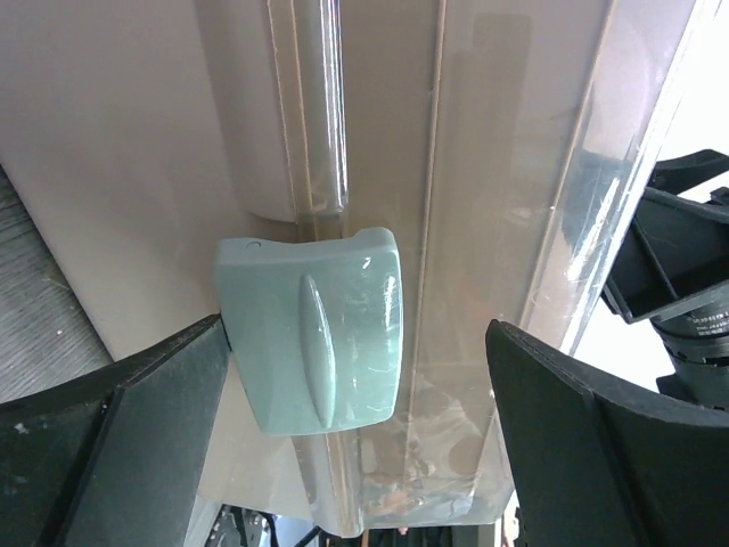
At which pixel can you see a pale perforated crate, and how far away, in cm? I don't see any pale perforated crate in this image.
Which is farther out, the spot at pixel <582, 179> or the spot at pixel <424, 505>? The spot at pixel <424, 505>.
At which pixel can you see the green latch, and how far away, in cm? <310, 331>, 13.5 cm
